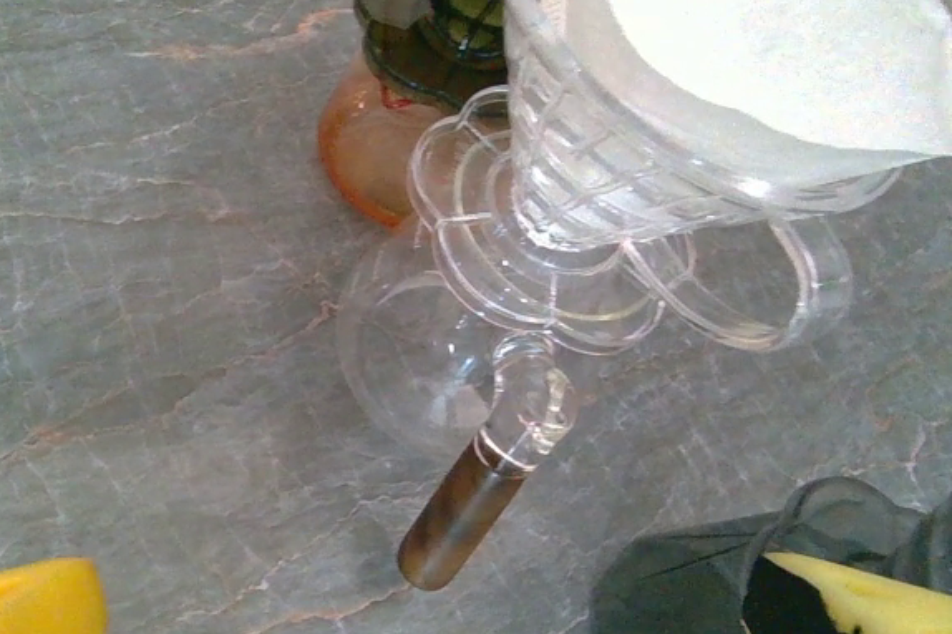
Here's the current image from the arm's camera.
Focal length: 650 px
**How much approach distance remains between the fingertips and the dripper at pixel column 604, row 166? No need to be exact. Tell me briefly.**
3 inches ahead.

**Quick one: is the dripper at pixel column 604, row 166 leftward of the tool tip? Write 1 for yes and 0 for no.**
0

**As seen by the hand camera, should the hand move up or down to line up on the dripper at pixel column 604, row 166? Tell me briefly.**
Go up.

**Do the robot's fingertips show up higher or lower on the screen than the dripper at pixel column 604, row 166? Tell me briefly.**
In the image, the robot's fingertips appear lower than the dripper at pixel column 604, row 166.

